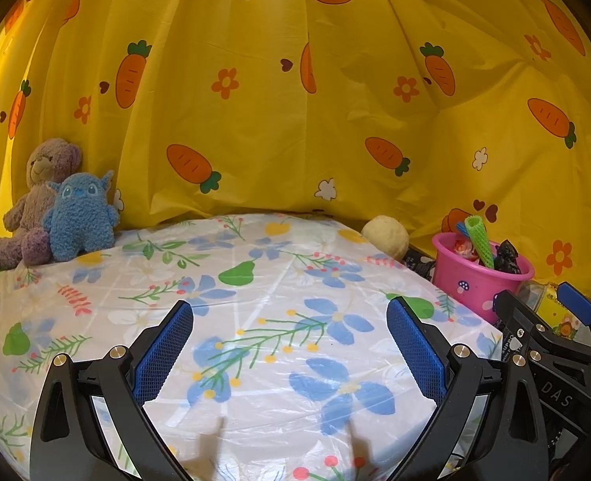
the spot at pixel x=450, y=220 depth value	61.8cm
the spot at pixel x=360, y=163 range from camera	67.2cm
the yellow carrot curtain near x=293, y=123 camera range	49.6cm
